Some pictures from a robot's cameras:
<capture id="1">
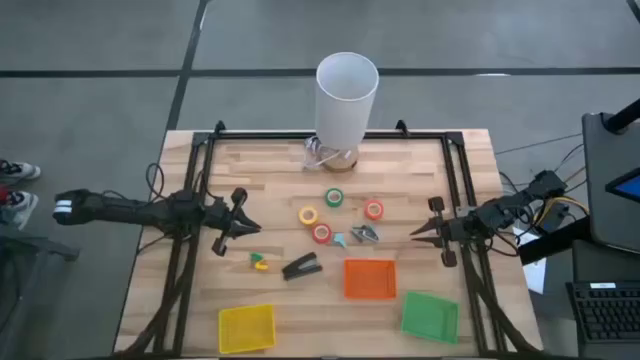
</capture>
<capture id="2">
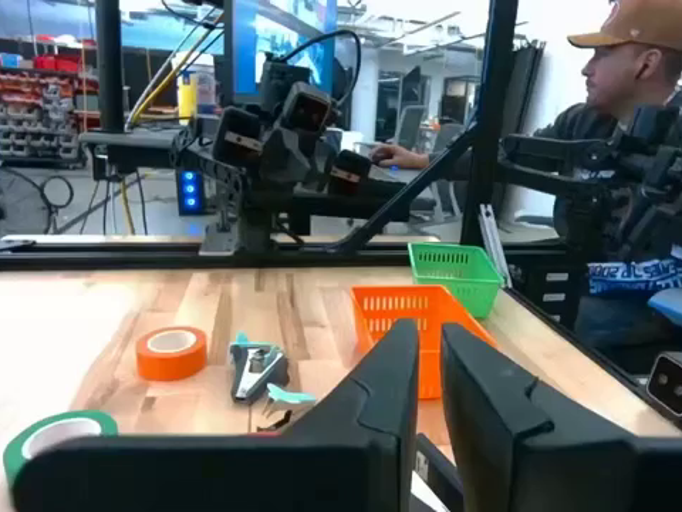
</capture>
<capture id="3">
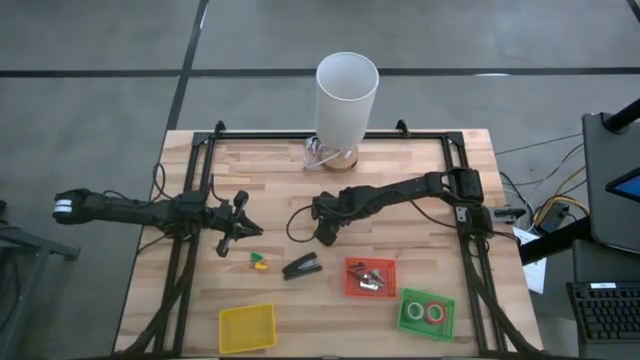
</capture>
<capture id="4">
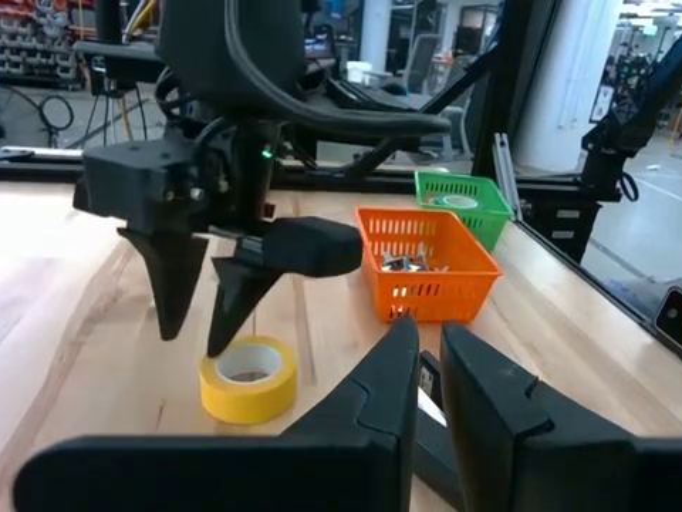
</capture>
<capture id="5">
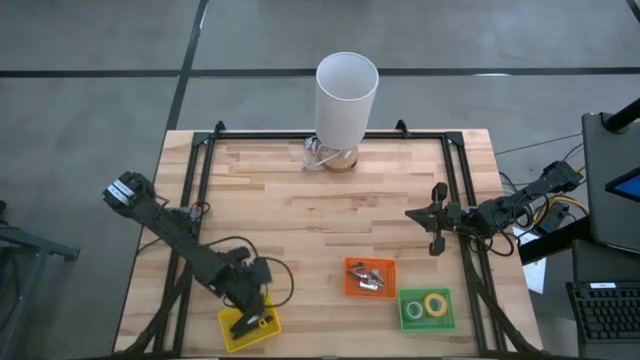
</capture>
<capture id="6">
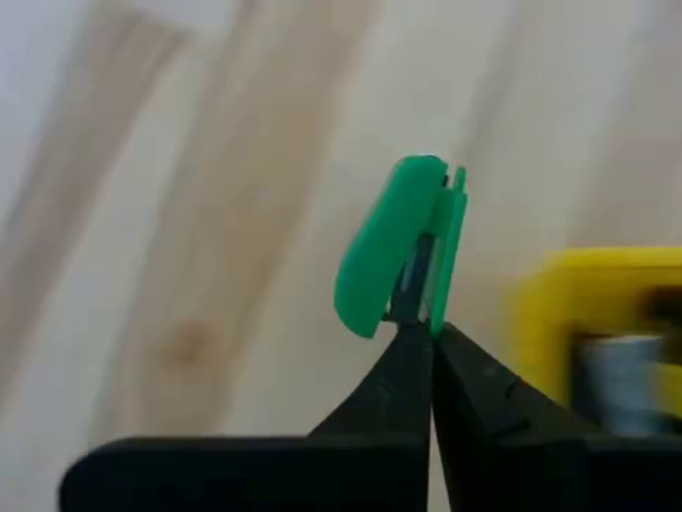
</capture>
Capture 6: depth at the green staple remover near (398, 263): 10.8 cm
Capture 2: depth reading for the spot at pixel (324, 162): 55.1 cm
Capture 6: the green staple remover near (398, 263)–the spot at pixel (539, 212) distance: 7.3 cm
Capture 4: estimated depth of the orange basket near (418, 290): 38.1 cm
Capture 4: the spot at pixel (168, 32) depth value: 21.0 cm
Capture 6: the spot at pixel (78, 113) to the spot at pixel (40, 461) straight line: 11.6 cm
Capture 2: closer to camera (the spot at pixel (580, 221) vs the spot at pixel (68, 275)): The spot at pixel (68, 275)
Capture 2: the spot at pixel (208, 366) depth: 44.9 cm
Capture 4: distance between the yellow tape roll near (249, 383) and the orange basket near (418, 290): 15.7 cm
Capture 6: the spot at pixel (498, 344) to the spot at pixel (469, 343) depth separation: 6.9 cm
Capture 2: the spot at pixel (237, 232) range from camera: 70.1 cm
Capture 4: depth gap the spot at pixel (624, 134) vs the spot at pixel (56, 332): 33.9 cm
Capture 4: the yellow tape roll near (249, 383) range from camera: 29.7 cm
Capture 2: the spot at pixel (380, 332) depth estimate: 51.7 cm
